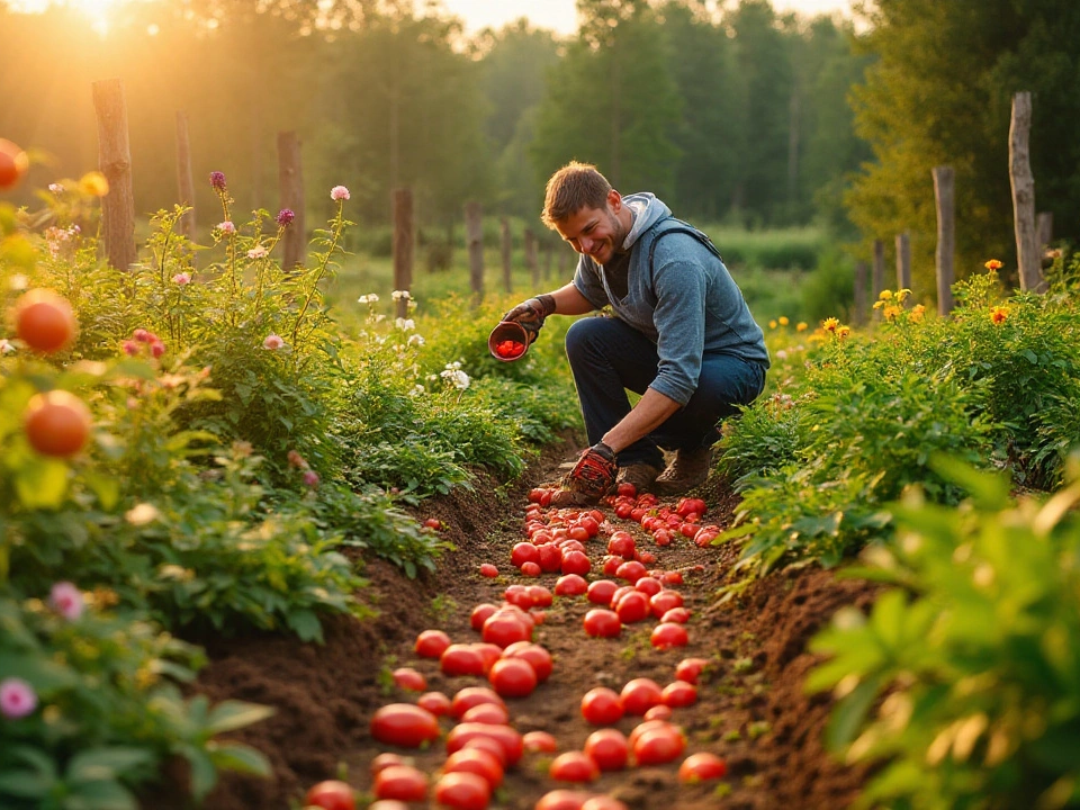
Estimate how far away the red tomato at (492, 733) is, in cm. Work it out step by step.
Endpoints: (448, 734), (523, 751)
True span: about 20.0 cm
Apparent span = sqrt((523 - 448)^2 + (751 - 734)^2) = 77 px
Focal length: about 1000 px
Depth = focal length * true span / apparent span = 1000 * 20.0 / 77 = 259.7 cm
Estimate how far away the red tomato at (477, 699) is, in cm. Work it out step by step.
Endpoints: (451, 709), (503, 700)
True span: about 15.2 cm
Apparent span = sqrt((503 - 451)^2 + (709 - 700)^2) = 53 px
Depth = focal length * true span / apparent span = 1000 * 15.2 / 53 = 286.8 cm
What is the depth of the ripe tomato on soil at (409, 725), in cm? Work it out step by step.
Endpoints: (370, 720), (440, 732)
True span: about 19.1 cm
Apparent span = sqrt((440 - 370)^2 + (732 - 720)^2) = 71 px
Depth = focal length * true span / apparent span = 1000 * 19.1 / 71 = 269.0 cm
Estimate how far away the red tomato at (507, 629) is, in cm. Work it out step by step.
Endpoints: (482, 626), (533, 626)
True span: about 17.4 cm
Apparent span = 533 - 482 = 51 px
Depth = focal length * true span / apparent span = 1000 * 17.4 / 51 = 341.2 cm
